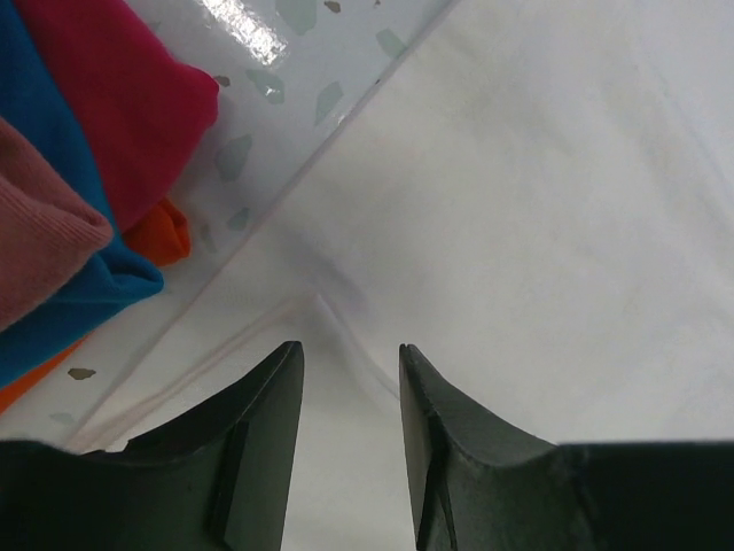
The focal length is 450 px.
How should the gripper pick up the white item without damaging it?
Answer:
Pinch a raised fold gently
how far away is point (x=282, y=308) from the camera in this shot
(Unit: centimetres) Reply in plain English.
Answer:
The camera sees point (x=282, y=308) at a depth of 17.0 centimetres.
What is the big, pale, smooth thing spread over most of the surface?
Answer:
White fabric
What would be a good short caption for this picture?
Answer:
Gripper above white cloth beside colorful fabrics
Which is more close to camera, point (x=194, y=412) or point (x=280, y=369)? Reply in plain English.
Answer:
Between point (x=194, y=412) and point (x=280, y=369), the one that comes first in depth is point (x=194, y=412).
Give the depth of the folded blue tee at pixel (x=98, y=287) relative to the camera. (Unit: centimetres) Reply in plain English.
Answer:
By my estimate, the folded blue tee at pixel (x=98, y=287) is 9.0 centimetres from the camera.
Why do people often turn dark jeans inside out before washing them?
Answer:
To reduce fading
Pick the nearer of point (x=343, y=51) and point (x=623, y=373). Reply in plain English.
Answer:
When point (x=343, y=51) and point (x=623, y=373) are compared by distance to the camera, the closer is point (x=343, y=51).
